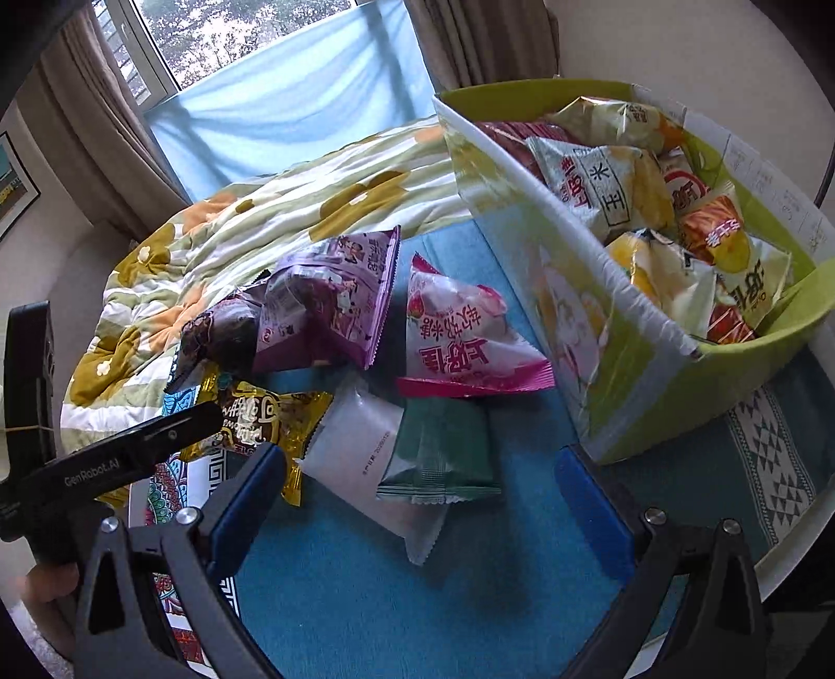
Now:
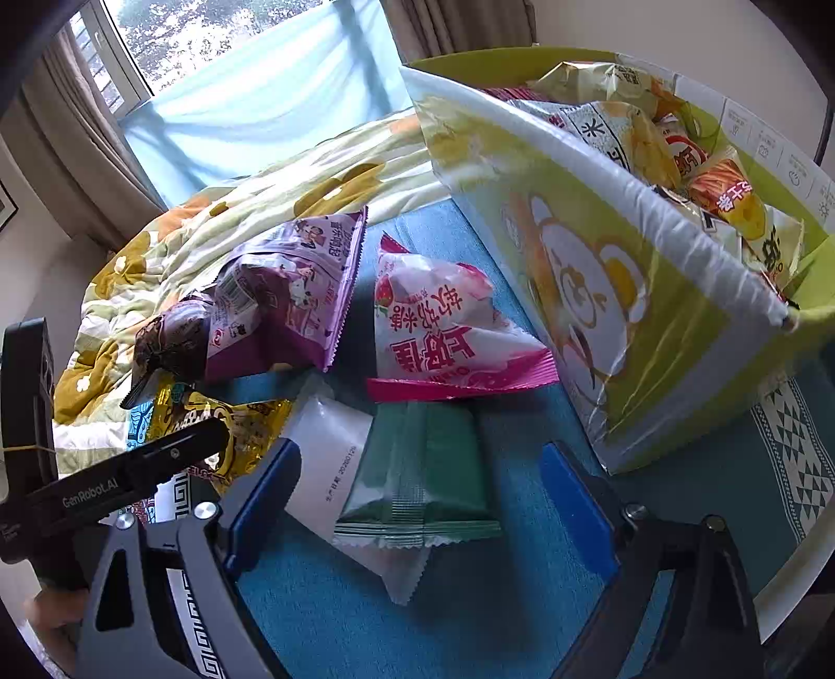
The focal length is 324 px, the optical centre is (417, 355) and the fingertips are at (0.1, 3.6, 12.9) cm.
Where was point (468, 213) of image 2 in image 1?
[488, 235]
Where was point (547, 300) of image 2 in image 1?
[548, 322]
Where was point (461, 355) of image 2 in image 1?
[478, 362]
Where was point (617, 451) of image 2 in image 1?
[598, 444]
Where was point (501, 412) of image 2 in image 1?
[507, 409]
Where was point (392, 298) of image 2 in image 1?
[423, 311]
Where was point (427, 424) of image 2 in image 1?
[447, 416]
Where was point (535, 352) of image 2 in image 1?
[538, 362]
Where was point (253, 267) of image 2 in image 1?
[305, 278]
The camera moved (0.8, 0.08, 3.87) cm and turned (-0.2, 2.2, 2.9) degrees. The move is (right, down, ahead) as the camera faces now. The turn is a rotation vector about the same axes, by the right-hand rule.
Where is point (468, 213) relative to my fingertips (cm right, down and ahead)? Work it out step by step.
In image 1: (488, 235)
Lens distortion: too large to triangulate
Depth by eye ≈ 21.9 cm
Right of the camera ≈ 3.8 cm
Down from the camera ≈ -10.4 cm
From the fingertips = (right, down, depth) - fingertips = (3.8, -10.4, 21.9) - (0.1, 3.6, 12.9) = (3.7, -14.0, 9.0) cm
Would the fingertips close on that exact spot? no
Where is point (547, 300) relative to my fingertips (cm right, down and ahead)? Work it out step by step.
In image 1: (548, 322)
Lens distortion: small
Corrected for the turn = (548, 322) rotated by (0.2, -2.2, -2.9) degrees = (532, 315)
Disparity in x = 532 - 547 = -15 px
Pixels from centre = 532 - 417 = 115 px
Depth = (focal length * move right - pixels from centre * move ahead) / disparity = (324 * 0.8 - 115 * 3.87) / (-15) = (259.2 - 445.05) / (-15) = -185.85 / (-15) = 12.4 cm
Right of the camera ≈ 5.4 cm
Down from the camera ≈ -2.3 cm
From the fingertips = (right, down, depth) - fingertips = (5.4, -2.3, 12.4) - (0.1, 3.6, 12.9) = (5.3, -5.9, -0.5) cm
Would the fingertips close on that exact spot? no
